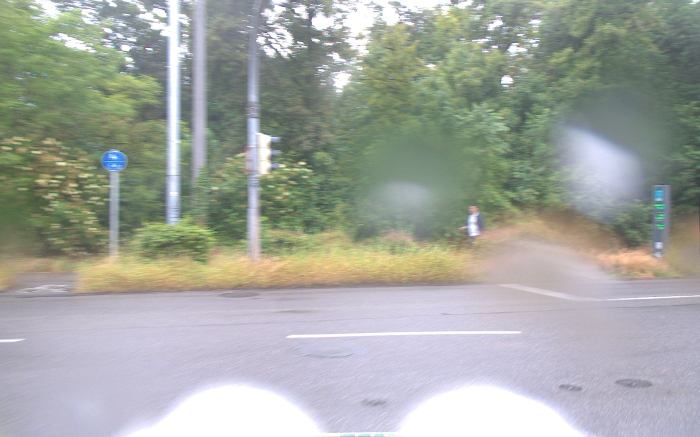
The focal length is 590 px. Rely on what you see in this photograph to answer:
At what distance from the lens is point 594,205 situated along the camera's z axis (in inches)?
854

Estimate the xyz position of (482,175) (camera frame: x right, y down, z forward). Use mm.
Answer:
(4741, -1412, 22078)

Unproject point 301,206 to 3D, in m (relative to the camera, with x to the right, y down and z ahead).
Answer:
(-1.95, -0.29, 21.27)

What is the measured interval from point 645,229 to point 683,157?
3.05 meters

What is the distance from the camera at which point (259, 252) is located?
1292 cm

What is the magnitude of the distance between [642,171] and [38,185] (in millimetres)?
22695

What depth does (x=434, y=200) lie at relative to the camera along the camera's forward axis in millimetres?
19020

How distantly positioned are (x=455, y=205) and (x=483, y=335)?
1376 centimetres

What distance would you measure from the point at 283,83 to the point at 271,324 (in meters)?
15.8

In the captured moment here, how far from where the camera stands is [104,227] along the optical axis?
1841cm

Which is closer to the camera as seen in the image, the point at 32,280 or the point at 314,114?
the point at 32,280

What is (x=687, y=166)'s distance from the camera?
23315 millimetres

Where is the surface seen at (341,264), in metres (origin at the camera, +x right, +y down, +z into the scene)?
(-0.32, 1.06, 13.02)

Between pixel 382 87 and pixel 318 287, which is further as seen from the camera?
pixel 382 87

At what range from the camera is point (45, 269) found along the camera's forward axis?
15.8 m

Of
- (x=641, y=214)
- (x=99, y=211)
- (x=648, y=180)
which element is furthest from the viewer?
(x=648, y=180)

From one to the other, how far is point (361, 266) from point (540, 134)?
13.6 metres

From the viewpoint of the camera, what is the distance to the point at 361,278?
42.6ft

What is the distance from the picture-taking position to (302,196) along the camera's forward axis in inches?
839

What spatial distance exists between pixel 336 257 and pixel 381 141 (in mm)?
8309

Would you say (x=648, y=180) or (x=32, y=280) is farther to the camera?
(x=648, y=180)

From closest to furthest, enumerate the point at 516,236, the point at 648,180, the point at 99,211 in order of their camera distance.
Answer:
1. the point at 516,236
2. the point at 99,211
3. the point at 648,180

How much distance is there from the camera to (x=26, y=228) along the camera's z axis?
1620cm
